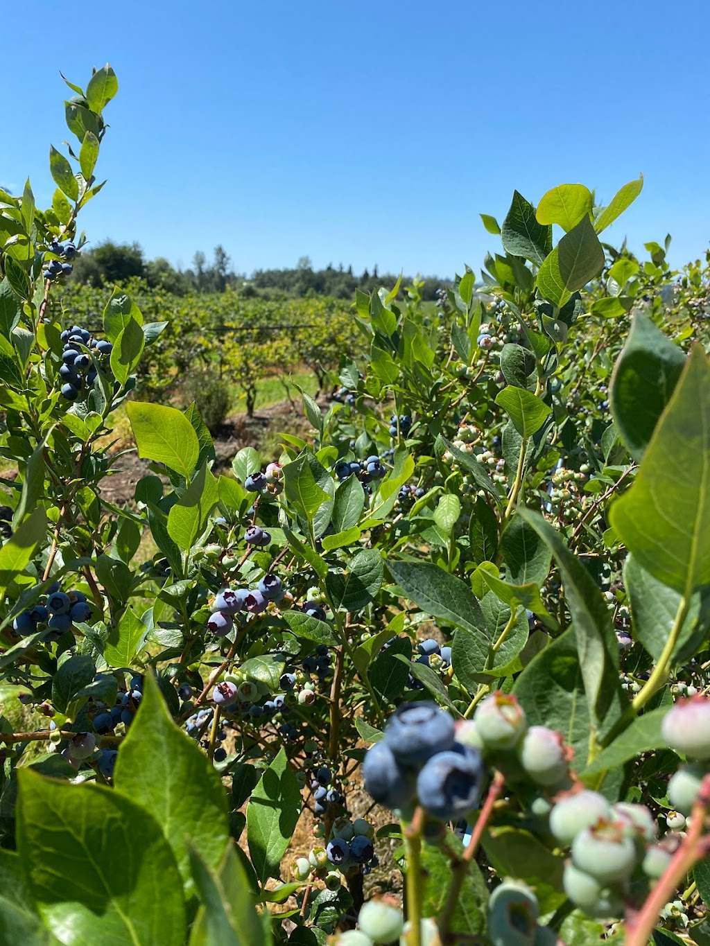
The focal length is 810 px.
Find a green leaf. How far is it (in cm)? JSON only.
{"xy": [172, 783], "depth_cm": 19.5}
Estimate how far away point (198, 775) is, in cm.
19.4
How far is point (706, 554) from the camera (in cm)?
18.6
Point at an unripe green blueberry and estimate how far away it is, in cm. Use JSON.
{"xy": [605, 852], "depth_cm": 15.8}
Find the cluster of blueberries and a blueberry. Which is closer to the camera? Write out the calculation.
Cluster of blueberries: pixel (243, 601), depth ≈ 39.4 cm
Blueberry: pixel (451, 783), depth ≈ 17.0 cm
Comparison: 17.0 < 39.4
Closer to the camera: blueberry
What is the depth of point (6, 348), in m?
0.48
